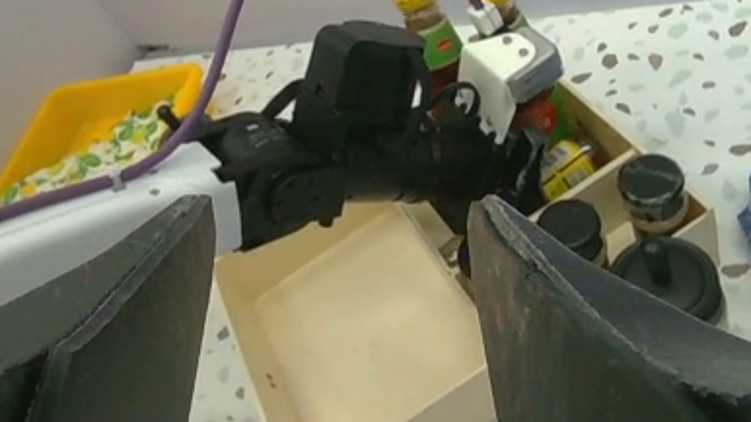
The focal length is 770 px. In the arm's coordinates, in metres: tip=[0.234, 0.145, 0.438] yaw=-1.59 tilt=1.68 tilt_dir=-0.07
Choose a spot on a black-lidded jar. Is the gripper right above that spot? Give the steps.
Black-lidded jar: pixel (650, 179)
Where the gripper would land: below the picture
Offset right in the picture ≈ 0.073 m
Offset up in the picture ≈ 0.235 m
Picture right, in the arm's axes = (cos(yaw), sin(yaw)) = (cos(-1.59), sin(-1.59)) = (-0.019, -1.000)
Picture up, in the arm's axes = (-sin(yaw), cos(yaw)) = (1.000, -0.019)
Move = offset right × picture right + offset up × picture up = 0.073 × (-0.019, -1.000) + 0.235 × (1.000, -0.019) = (0.234, -0.077) m
Target = tip + move = (0.234, 0.145) + (0.234, -0.077) = (0.468, 0.068) m
Length of the move = √(0.234² + (-0.077)²) = 0.246 m
Lined up (within 0.02 m)? 0.246 ≥ 0.02, so no
